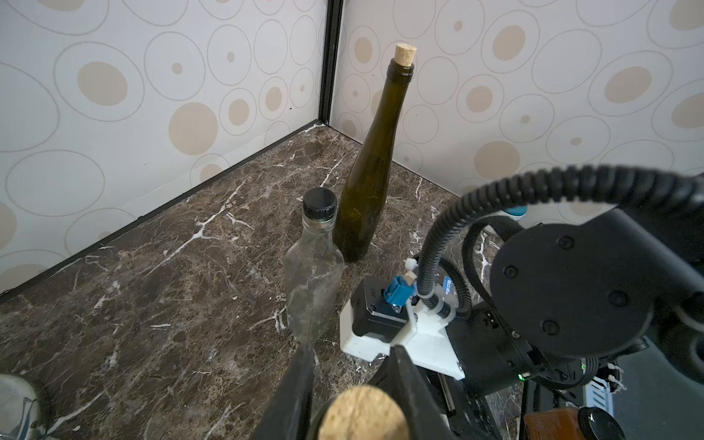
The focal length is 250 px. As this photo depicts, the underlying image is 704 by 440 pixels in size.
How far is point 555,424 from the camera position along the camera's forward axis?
1.051 ft

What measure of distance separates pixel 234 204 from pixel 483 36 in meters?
0.637

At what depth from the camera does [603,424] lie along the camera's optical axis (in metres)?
0.287

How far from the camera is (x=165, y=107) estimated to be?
449mm

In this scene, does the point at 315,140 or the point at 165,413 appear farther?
the point at 315,140

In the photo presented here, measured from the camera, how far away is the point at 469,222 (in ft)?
0.318

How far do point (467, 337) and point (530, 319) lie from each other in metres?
0.083

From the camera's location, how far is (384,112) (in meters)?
0.302

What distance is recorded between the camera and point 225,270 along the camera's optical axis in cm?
43.6

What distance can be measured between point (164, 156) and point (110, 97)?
0.125 m

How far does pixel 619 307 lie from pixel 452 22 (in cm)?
64.2

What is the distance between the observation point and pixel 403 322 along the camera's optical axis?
0.521 feet

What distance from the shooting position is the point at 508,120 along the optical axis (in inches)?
23.18

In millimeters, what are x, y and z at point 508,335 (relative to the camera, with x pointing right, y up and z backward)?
(114, -78, -177)

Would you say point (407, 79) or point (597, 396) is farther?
point (597, 396)

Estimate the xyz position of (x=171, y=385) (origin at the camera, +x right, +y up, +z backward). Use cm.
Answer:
(-23.5, -20.7, -32.5)

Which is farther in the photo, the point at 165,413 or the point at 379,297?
the point at 165,413
